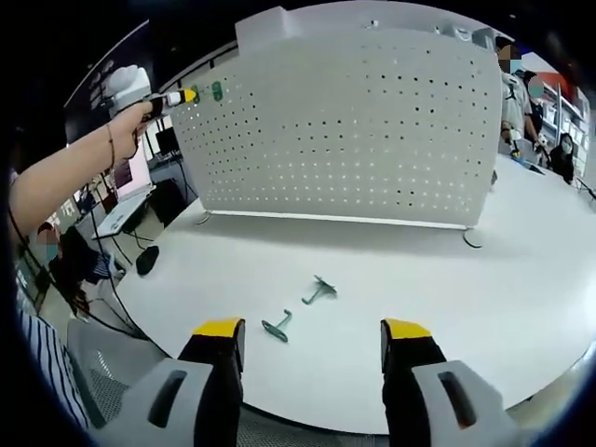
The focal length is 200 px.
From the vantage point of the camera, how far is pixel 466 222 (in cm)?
31.7

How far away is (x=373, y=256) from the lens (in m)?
0.33

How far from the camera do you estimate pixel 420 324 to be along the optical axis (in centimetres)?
21.1

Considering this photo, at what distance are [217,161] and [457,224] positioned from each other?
1.834ft

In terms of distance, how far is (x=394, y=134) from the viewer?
0.895 ft

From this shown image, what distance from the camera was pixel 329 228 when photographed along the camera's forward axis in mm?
401

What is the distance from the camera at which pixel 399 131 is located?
267 mm

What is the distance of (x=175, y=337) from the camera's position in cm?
23.5

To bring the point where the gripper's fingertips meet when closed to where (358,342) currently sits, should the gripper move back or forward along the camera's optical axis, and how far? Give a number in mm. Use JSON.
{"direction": "forward", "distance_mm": 87}

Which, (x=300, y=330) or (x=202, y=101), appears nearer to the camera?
(x=300, y=330)

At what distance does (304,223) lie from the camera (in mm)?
427

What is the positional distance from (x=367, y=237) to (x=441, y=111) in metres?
0.27

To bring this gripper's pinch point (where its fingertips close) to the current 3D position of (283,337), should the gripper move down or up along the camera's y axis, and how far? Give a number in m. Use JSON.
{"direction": "down", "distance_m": 0.085}

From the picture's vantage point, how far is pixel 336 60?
0.718 ft

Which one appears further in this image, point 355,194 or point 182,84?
point 182,84

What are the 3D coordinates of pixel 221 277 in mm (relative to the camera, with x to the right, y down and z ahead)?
(-167, 92, 337)

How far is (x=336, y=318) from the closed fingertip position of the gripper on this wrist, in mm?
140

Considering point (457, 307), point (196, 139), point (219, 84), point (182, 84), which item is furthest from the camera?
point (182, 84)

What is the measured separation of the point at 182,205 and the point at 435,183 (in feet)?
9.02

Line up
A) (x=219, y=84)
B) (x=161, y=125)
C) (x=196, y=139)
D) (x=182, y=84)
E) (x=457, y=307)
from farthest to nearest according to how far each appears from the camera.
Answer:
(x=161, y=125)
(x=182, y=84)
(x=196, y=139)
(x=219, y=84)
(x=457, y=307)

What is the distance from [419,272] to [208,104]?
522 millimetres

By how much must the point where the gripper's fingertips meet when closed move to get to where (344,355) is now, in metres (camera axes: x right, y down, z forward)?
(0.031, 0.100, 0.076)

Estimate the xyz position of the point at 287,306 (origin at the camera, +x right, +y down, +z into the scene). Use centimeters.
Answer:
(-3.3, 11.6, 27.3)

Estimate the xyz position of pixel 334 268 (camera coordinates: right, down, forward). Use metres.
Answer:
(0.041, 0.066, 0.318)

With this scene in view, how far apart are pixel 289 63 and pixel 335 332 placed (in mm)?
415

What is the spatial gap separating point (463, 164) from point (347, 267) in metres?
0.28
